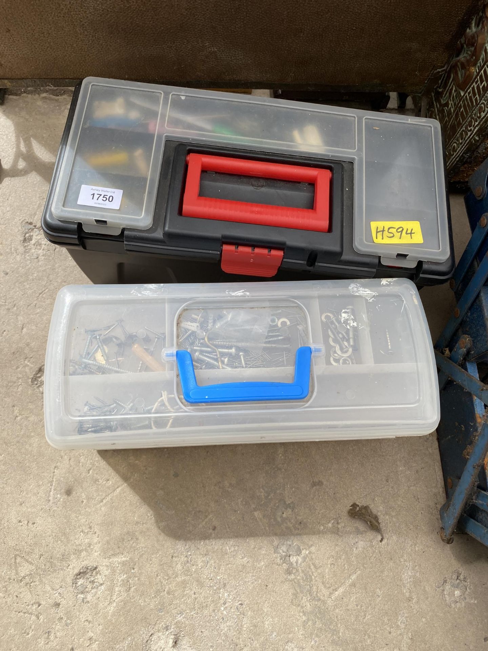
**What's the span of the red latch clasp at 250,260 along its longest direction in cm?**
5.6 cm

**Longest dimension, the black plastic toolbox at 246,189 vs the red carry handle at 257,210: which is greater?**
The black plastic toolbox

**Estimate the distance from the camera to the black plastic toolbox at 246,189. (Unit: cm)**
57.1 cm

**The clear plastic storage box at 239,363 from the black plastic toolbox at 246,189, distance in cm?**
16.9 cm

